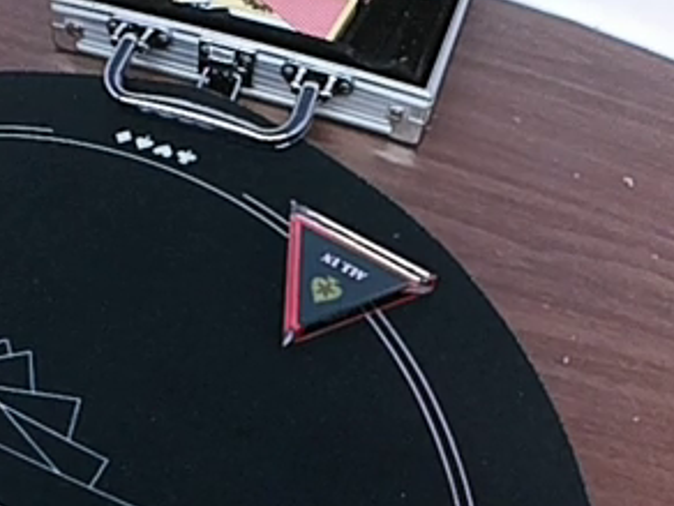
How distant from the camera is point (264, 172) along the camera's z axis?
1.156 feet

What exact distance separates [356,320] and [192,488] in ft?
0.310

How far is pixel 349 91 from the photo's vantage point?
36.9 cm

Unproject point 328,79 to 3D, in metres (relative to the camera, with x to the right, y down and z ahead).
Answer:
(-0.004, -0.082, 0.365)

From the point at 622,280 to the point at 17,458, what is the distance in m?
0.269

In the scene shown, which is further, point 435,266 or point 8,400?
point 435,266

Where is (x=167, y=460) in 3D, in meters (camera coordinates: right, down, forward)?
(-0.057, 0.069, 0.252)

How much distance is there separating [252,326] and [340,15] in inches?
7.96

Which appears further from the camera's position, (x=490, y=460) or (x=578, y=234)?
(x=578, y=234)

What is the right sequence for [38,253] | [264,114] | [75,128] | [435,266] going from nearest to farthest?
[38,253] → [435,266] → [75,128] → [264,114]

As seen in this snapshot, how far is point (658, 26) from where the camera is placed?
521 mm

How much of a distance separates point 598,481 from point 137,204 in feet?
0.719

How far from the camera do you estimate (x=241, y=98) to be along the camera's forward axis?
1.270 feet

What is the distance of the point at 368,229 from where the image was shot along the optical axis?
13.26 inches

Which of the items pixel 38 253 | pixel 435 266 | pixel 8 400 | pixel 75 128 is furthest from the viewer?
pixel 75 128

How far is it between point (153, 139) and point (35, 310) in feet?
0.354

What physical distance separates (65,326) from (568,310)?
0.208 m

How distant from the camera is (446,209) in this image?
0.360 meters

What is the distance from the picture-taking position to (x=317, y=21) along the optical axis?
1.328ft

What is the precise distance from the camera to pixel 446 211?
35.8cm

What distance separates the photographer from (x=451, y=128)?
0.402 meters

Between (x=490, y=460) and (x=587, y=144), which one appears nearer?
(x=490, y=460)

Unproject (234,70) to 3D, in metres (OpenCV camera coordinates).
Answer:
(-0.050, -0.090, 0.376)
